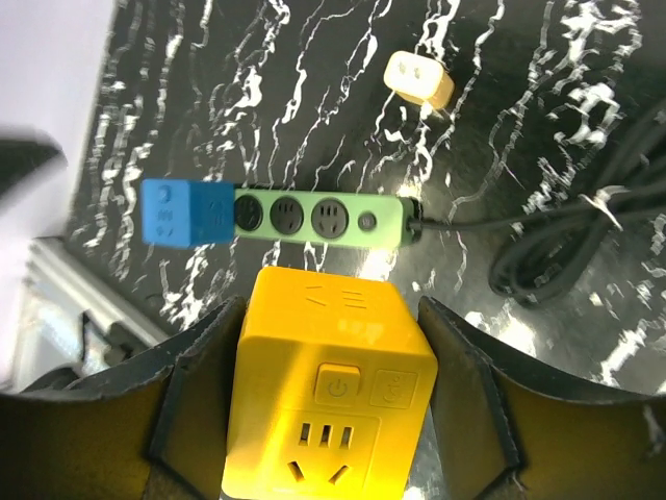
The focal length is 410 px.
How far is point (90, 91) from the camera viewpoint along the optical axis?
529mm

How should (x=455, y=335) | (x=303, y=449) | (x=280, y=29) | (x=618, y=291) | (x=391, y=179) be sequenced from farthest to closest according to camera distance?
(x=280, y=29)
(x=391, y=179)
(x=618, y=291)
(x=455, y=335)
(x=303, y=449)

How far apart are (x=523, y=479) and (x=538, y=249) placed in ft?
1.015

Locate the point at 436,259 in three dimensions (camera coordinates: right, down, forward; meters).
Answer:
(0.085, 0.005, 0.350)

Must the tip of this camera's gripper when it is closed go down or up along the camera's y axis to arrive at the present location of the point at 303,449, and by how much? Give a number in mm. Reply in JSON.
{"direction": "down", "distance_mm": 19}

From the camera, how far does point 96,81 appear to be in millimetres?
521

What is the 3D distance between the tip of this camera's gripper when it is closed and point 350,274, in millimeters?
240

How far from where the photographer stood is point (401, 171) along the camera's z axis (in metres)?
0.355

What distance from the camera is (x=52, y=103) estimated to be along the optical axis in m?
0.543

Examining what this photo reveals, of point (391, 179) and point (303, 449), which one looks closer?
point (303, 449)

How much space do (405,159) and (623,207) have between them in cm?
16.4

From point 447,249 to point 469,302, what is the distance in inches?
1.89

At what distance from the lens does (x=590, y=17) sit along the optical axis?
0.283 meters

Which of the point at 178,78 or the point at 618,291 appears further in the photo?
the point at 178,78

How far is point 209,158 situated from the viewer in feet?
1.471

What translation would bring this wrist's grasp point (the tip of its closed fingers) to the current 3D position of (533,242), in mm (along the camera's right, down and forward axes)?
(148, -29, 154)

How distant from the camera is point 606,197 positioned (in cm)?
26.3

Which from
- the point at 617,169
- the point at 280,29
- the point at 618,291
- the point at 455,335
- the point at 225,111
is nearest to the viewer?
the point at 455,335

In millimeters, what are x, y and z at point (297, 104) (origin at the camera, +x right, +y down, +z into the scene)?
(-39, -145, 393)

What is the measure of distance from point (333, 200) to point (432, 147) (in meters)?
0.094

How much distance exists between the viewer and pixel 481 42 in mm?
316

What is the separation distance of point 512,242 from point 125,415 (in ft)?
1.079

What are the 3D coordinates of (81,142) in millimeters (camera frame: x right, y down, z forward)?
(-347, -152, 547)

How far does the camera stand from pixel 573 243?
0.283 m

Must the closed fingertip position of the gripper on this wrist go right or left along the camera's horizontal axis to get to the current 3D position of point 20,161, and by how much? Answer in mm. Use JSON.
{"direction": "left", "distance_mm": 163}

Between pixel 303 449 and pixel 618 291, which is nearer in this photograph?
pixel 303 449

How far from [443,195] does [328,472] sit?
271 millimetres
